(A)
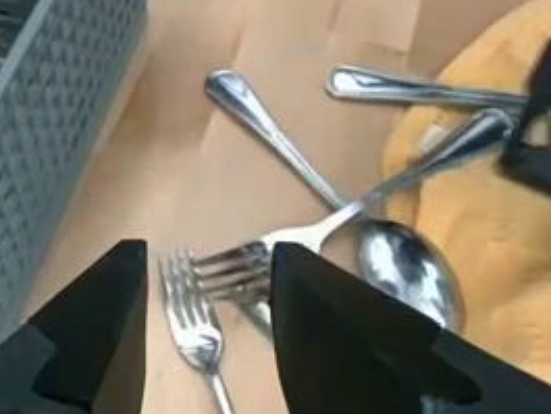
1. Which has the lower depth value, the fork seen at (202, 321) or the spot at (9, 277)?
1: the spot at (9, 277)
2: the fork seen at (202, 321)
1: the spot at (9, 277)
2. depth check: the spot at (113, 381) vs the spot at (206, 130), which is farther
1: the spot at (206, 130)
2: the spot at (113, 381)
1: the spot at (206, 130)
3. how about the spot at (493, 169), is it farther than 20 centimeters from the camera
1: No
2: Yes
2: Yes
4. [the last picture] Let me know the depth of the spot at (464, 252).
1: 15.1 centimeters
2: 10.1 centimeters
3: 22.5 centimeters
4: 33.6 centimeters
4: 33.6 centimeters
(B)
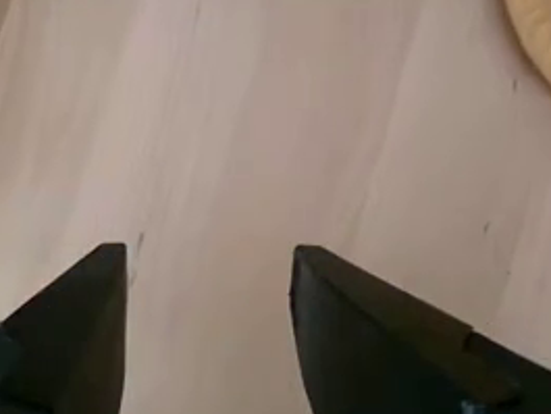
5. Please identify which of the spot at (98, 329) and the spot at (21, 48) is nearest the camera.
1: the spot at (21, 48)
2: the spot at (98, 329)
2: the spot at (98, 329)
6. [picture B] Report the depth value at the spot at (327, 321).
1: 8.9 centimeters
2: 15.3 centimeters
1: 8.9 centimeters
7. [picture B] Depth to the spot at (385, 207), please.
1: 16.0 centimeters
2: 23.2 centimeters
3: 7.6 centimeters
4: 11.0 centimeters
2: 23.2 centimeters
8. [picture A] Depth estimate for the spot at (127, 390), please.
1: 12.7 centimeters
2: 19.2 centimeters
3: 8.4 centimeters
3: 8.4 centimeters
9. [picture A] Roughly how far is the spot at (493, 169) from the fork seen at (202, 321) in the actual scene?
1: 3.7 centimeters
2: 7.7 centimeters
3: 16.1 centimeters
3: 16.1 centimeters
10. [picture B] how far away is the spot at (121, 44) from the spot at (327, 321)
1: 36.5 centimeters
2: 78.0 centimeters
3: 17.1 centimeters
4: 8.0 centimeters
3: 17.1 centimeters
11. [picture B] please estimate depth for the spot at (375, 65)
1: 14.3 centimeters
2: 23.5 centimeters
2: 23.5 centimeters
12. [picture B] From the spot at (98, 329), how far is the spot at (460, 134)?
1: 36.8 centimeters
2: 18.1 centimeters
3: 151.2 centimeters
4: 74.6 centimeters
2: 18.1 centimeters
